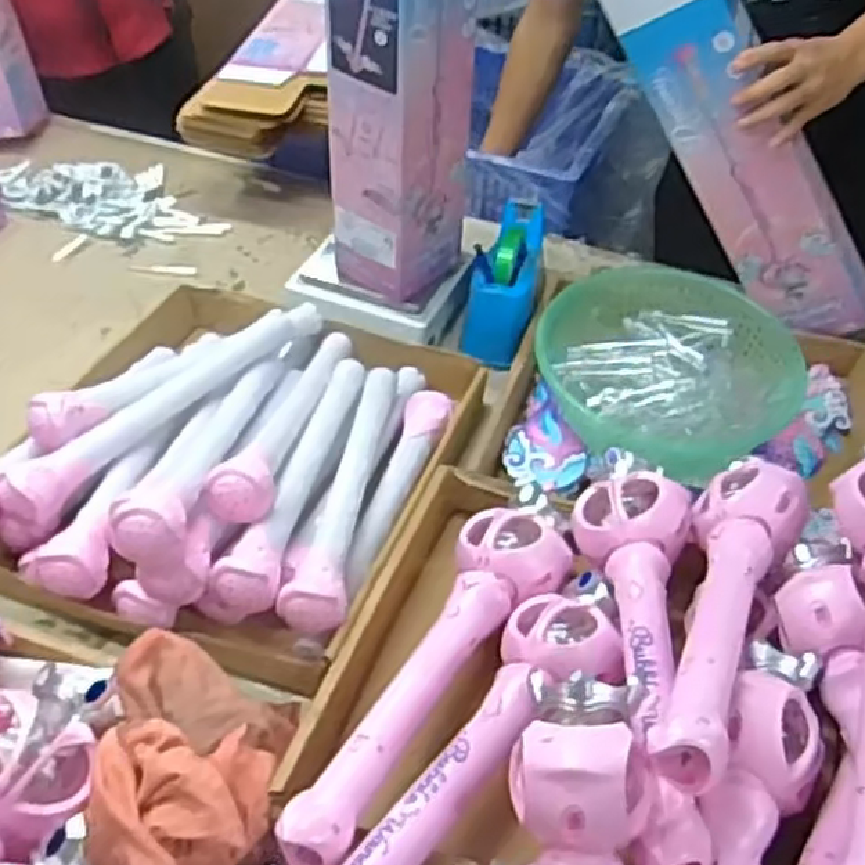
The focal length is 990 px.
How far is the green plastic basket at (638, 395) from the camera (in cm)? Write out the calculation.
Edges: (538, 374), (807, 374)
Real span ≈ 28.1 cm
Span in pixels = 807 − 538 = 269 px
Depth = focal length × real span ÷ span in pixels = 990 × 28.1 ÷ 269 = 103.4 cm
